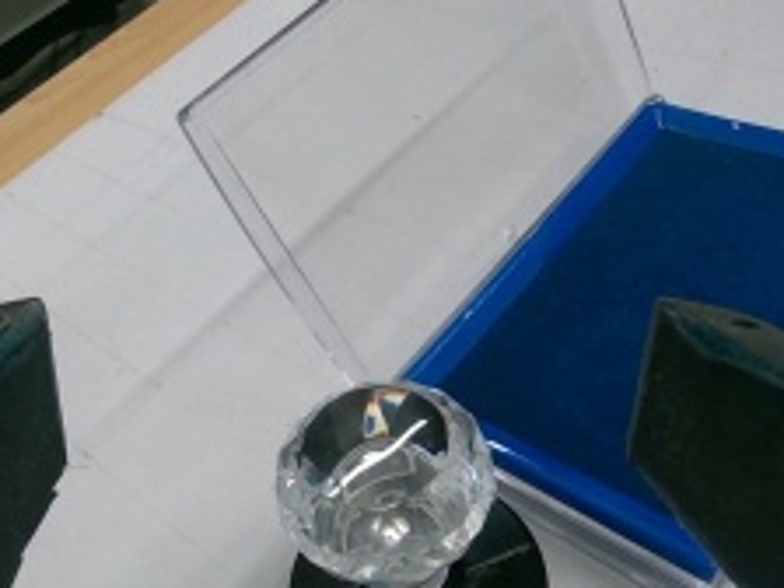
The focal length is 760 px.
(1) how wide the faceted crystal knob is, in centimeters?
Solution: Somewhere near 3.2 centimeters.
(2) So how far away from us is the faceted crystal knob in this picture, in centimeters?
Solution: Close to 11.7 centimeters.
